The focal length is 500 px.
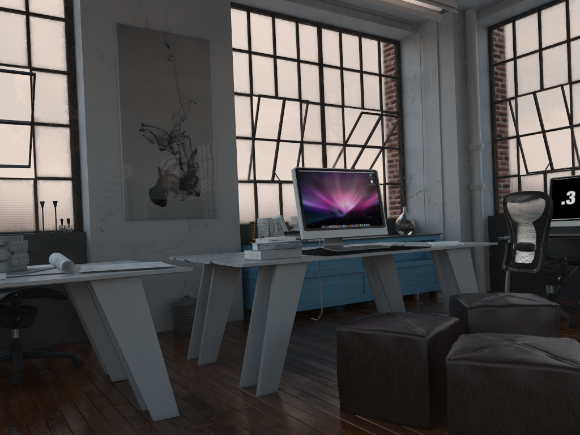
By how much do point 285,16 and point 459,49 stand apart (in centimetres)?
203

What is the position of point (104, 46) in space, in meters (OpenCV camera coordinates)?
(-1.53, -1.52, 4.14)

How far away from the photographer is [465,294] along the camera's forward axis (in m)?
3.00

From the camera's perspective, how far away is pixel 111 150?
4156 mm

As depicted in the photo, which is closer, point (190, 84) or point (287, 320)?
point (287, 320)

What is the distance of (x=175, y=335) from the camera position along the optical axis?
418 cm

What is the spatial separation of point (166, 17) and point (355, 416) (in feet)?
12.3

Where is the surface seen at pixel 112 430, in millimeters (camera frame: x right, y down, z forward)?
(-787, 881, 2226)

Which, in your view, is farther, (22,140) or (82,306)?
(22,140)

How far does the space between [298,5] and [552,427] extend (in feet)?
15.6

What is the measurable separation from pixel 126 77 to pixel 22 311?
211 cm

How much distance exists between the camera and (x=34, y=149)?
13.5 feet

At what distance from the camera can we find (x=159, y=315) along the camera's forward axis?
436 cm

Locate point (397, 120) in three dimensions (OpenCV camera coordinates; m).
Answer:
(1.28, -1.32, 6.00)

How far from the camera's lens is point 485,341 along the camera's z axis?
1.90 meters

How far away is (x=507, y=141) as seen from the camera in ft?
19.5

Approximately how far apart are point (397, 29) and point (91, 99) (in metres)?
3.72

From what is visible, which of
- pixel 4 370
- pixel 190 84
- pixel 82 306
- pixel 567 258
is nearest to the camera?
pixel 82 306

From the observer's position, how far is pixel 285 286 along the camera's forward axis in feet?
8.87

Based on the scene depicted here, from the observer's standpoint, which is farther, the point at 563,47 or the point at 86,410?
the point at 563,47

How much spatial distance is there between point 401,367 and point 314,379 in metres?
0.83

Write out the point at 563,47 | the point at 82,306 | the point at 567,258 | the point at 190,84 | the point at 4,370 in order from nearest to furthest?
the point at 82,306 < the point at 4,370 < the point at 567,258 < the point at 190,84 < the point at 563,47

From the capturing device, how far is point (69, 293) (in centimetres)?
297
